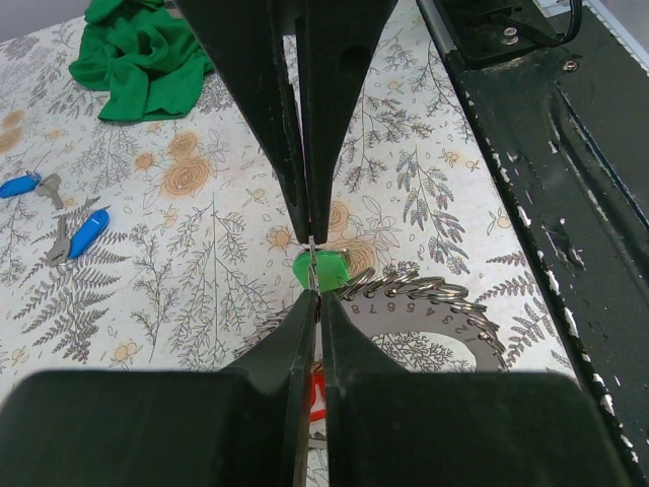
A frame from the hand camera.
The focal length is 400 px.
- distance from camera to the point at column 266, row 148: 0.118 meters
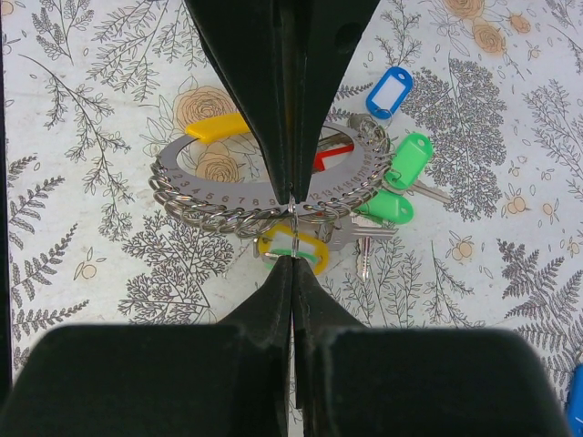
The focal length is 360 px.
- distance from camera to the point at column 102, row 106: 0.215 meters
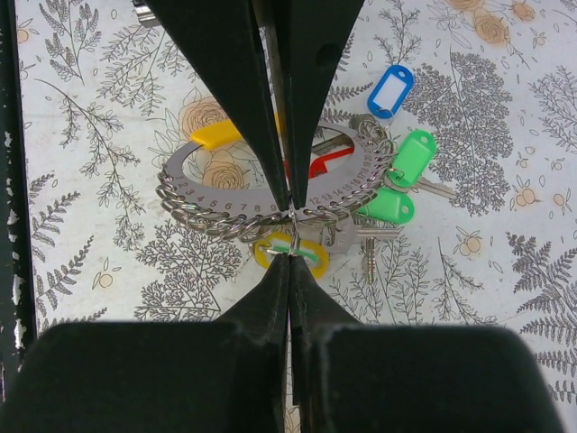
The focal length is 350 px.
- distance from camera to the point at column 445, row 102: 0.260 meters
